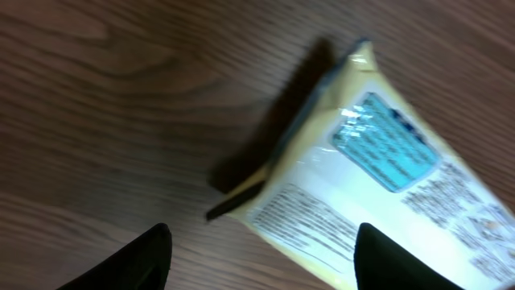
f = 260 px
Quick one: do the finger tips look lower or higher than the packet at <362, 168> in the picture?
The finger tips are lower in the picture.
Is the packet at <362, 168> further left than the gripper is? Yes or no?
no
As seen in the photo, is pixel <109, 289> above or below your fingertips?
Pixel <109, 289> appears below the fingertips in the photo.
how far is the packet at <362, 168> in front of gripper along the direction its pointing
Around 5.5cm to go.
